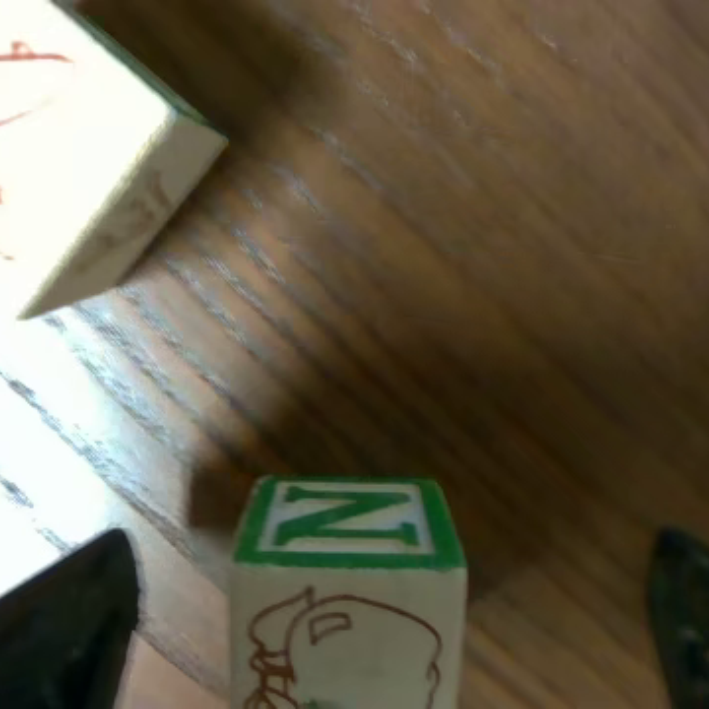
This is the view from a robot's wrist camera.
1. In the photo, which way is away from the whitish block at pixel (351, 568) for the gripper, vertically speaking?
down
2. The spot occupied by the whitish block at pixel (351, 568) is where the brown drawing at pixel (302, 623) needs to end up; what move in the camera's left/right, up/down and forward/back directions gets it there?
right: 0.6cm / up: 0.7cm / back: 0.1cm
